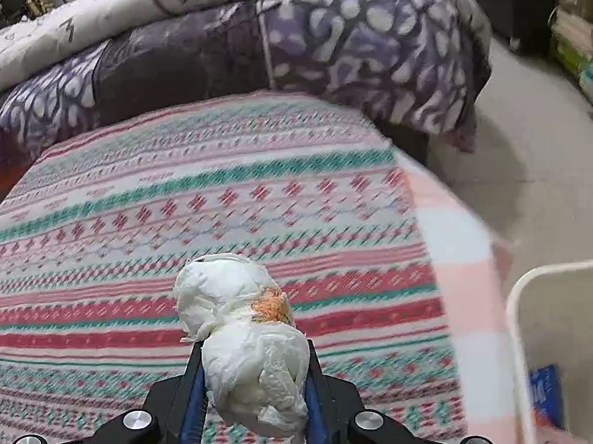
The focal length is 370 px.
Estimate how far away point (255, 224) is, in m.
0.297
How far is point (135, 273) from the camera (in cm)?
30.6
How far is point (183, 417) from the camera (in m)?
0.078
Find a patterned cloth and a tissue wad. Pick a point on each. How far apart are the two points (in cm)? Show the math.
Patterned cloth: at (161, 208), depth ≈ 33.2 cm
Tissue wad: at (250, 344), depth ≈ 10.3 cm
Offset in the image plane ≈ 11.4 cm
Depth offset = 33.2 − 10.3 = 22.9 cm
Straight-line distance = √(offset in the image plane² + depth offset²) = √(11.4² + 22.9²) = 25.6 cm
